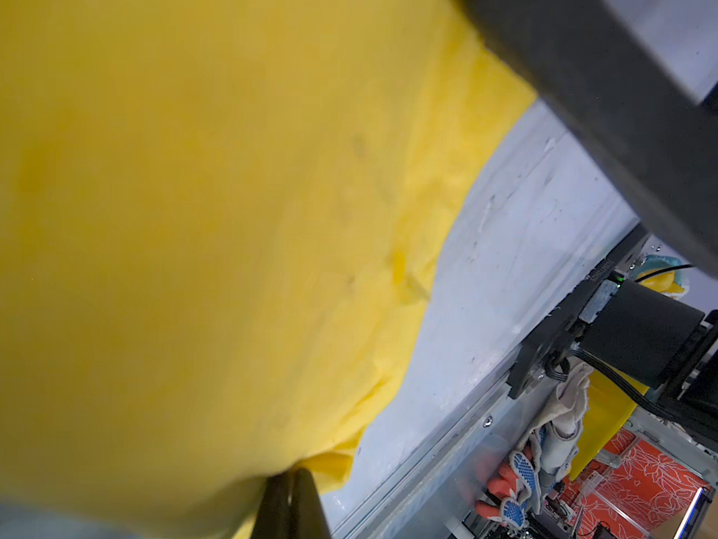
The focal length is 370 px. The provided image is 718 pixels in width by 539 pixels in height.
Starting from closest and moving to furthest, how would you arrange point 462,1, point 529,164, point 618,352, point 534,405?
1. point 462,1
2. point 529,164
3. point 618,352
4. point 534,405

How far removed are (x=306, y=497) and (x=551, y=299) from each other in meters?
0.224

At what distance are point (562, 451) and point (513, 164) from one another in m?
0.611

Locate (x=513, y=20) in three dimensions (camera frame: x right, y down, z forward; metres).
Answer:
(0.020, -0.032, 0.056)

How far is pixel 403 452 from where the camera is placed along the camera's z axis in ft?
0.624

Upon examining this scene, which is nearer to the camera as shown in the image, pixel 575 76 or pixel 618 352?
pixel 575 76

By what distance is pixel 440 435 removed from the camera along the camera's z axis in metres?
0.230

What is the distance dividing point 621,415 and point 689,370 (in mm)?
402

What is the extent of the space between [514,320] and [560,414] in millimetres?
445

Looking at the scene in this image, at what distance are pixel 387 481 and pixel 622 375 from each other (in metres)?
0.269

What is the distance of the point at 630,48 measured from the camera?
0.189ft

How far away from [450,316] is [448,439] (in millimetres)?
146

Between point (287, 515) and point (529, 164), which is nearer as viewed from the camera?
point (287, 515)

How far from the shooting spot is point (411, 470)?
22.4 centimetres

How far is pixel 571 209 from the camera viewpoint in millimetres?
191

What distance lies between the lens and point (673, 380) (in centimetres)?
29.9

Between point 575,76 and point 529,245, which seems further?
point 529,245

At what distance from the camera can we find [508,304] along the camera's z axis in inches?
7.58

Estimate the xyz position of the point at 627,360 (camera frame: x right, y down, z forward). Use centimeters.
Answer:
(19.5, 6.4, 31.5)

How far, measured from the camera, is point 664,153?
0.063 meters

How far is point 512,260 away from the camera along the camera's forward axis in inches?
6.44

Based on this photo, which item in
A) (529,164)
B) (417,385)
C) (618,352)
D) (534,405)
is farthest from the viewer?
(534,405)

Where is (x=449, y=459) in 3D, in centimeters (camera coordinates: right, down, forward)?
(6.3, 13.0, 28.4)
